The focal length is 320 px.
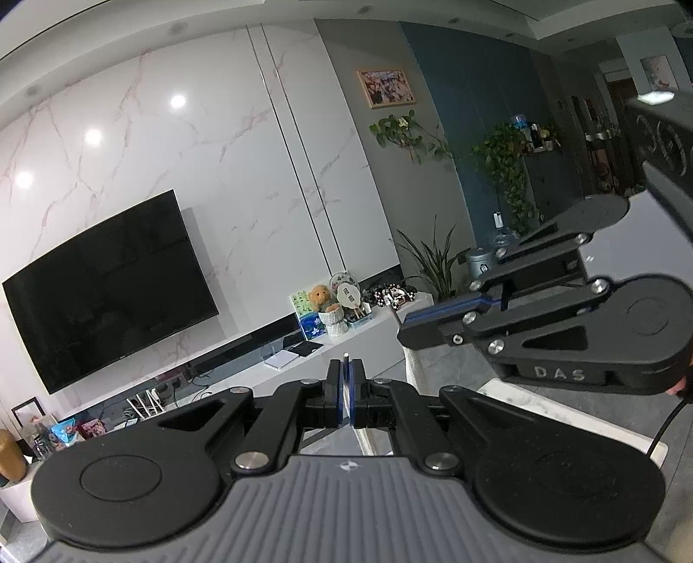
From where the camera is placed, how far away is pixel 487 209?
2.44 meters

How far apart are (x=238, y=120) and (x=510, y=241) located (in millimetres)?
2139

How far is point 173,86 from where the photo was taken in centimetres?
140.8

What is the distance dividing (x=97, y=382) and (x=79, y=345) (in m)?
0.28

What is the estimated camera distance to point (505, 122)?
2.46m

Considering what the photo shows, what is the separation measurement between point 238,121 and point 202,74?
0.41 m

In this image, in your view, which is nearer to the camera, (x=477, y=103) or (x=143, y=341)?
(x=143, y=341)

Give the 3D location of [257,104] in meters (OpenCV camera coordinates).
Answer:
(-0.535, -1.102, 1.647)

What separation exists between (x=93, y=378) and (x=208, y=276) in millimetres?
974

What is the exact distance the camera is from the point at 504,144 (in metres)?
2.29

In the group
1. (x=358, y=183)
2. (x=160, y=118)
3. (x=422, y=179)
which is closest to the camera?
(x=160, y=118)

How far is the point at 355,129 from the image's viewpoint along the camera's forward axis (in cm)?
193.3

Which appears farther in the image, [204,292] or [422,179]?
[422,179]

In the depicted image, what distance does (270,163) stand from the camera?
1737 mm

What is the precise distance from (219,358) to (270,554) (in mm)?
1938

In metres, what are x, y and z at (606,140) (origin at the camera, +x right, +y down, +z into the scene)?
(3.397, -1.952, 2.869)

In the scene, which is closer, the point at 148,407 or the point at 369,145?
the point at 148,407

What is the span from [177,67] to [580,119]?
4.31 m

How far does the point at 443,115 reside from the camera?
2.19 m

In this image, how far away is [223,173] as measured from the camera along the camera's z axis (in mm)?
1629

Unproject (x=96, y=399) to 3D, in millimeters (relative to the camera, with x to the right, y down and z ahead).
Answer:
(-1508, 657, 1424)

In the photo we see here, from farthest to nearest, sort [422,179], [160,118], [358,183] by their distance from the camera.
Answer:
[422,179] → [358,183] → [160,118]

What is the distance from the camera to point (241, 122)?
162.5 cm
